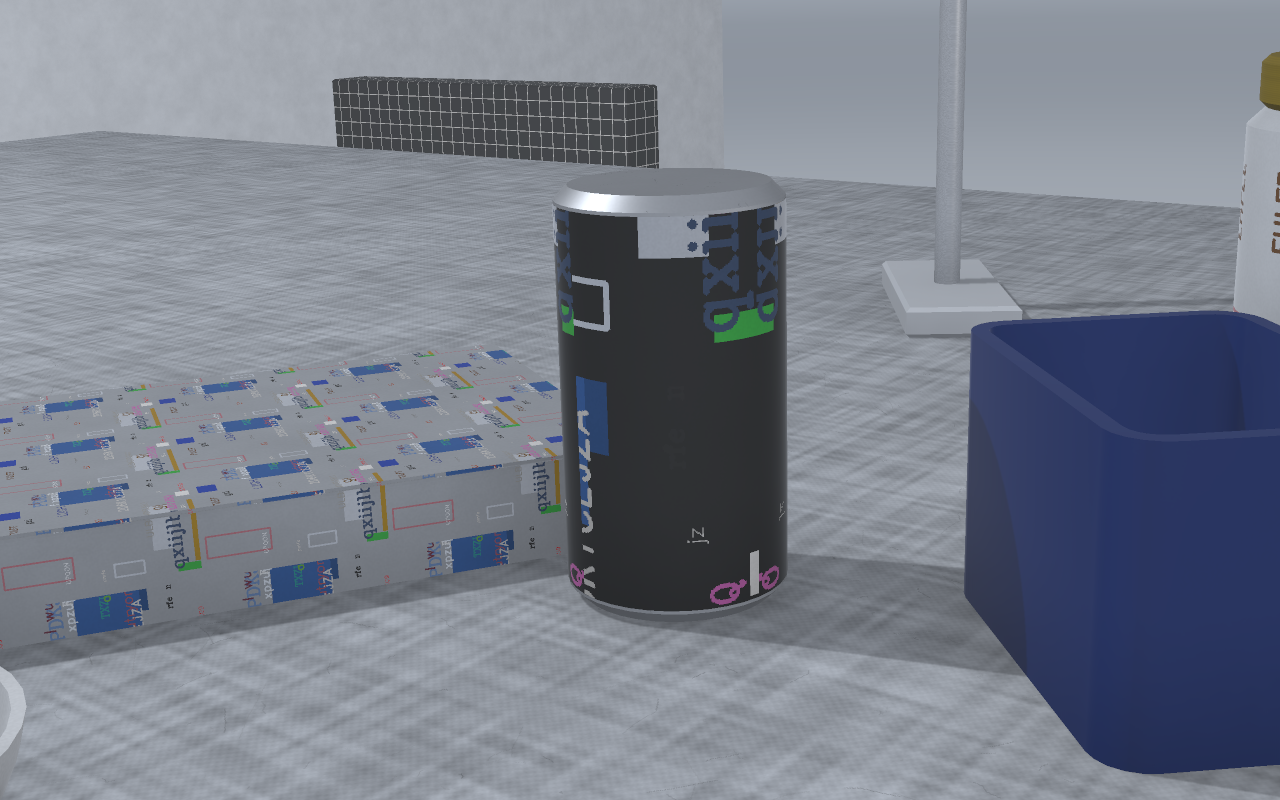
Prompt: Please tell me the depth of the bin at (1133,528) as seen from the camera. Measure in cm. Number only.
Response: 35.0

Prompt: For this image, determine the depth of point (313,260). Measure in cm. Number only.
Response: 103.7

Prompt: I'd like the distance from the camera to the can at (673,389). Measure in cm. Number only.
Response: 43.2

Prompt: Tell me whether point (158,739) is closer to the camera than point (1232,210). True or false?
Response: true

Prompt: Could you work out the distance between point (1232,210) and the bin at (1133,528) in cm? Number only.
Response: 85.0

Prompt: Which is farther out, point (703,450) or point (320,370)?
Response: point (320,370)

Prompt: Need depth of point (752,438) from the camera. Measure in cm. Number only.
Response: 44.4

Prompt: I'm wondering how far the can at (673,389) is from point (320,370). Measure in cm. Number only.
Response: 22.7

